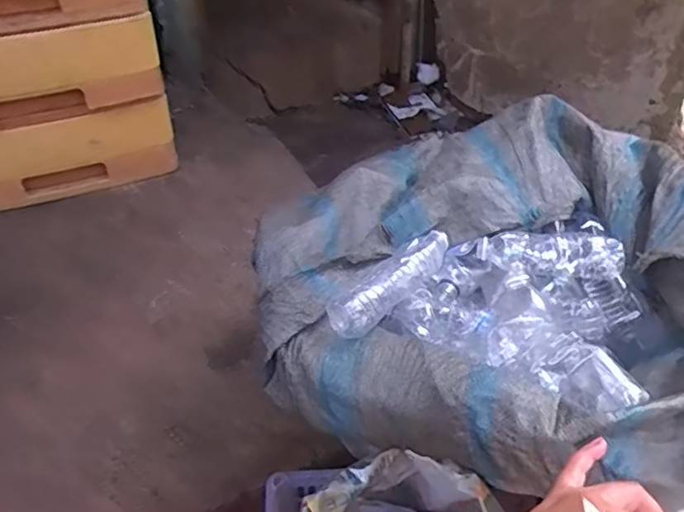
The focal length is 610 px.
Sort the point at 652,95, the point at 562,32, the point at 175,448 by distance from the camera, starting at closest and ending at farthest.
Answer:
the point at 175,448 → the point at 652,95 → the point at 562,32

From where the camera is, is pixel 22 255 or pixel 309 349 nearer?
pixel 309 349

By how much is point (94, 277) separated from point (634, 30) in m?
1.504

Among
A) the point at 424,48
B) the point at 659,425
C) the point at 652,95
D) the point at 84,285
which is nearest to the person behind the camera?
the point at 659,425

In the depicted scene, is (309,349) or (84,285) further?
(84,285)

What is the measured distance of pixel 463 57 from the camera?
215.5cm

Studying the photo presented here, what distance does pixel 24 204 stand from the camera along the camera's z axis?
1.256 meters

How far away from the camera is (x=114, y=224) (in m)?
1.271

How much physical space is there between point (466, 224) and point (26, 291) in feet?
2.651

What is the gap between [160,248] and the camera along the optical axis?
1247 millimetres

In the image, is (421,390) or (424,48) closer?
(421,390)

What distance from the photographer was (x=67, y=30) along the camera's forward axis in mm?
1034

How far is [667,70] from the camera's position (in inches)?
62.37

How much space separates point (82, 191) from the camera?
51.67 inches

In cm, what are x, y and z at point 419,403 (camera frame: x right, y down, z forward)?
(8.2, 15.6, 64.3)

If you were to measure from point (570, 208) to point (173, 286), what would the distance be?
0.738 metres

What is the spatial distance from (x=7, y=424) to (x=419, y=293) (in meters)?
0.667

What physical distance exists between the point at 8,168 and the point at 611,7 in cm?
157.9

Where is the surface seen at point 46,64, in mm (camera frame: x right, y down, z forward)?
(-513, -334, 1054)

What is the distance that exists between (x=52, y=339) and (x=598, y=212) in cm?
95.0

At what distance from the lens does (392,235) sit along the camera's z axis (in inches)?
32.17

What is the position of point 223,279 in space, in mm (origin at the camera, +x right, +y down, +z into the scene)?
(-238, 47, 1220)

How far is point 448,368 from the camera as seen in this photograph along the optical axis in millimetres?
640
